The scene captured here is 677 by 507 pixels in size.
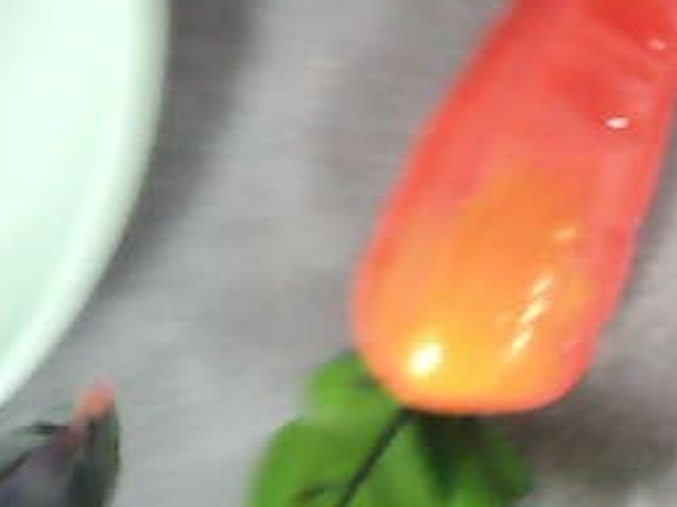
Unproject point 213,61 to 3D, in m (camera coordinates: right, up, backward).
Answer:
(-0.023, 0.037, -0.228)

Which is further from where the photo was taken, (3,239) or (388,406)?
(3,239)

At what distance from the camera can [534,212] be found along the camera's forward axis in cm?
18.1

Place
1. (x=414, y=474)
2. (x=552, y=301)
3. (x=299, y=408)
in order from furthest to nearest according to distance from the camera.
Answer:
1. (x=299, y=408)
2. (x=414, y=474)
3. (x=552, y=301)

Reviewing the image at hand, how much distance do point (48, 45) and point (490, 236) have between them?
97 millimetres

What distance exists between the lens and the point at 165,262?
0.239 meters

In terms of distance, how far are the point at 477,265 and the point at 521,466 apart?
55 millimetres

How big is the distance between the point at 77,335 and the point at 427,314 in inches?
3.54

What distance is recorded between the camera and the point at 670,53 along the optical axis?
0.589 feet

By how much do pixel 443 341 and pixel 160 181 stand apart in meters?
0.077

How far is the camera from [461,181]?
0.605 ft

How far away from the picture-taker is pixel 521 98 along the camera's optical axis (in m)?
0.182

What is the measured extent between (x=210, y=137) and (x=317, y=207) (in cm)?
2.5

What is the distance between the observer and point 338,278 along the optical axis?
0.750 ft

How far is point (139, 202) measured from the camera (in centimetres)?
23.9

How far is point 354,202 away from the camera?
22.5 cm

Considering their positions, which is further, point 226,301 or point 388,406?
point 226,301

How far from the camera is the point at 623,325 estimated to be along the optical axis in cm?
21.2

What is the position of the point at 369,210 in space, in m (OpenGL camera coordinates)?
(0.006, 0.008, -0.224)

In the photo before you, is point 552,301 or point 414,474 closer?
point 552,301

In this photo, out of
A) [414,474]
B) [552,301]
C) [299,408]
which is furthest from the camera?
[299,408]

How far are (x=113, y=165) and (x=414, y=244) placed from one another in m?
0.057

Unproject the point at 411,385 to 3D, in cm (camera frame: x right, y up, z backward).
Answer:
(1.2, -2.1, -19.0)
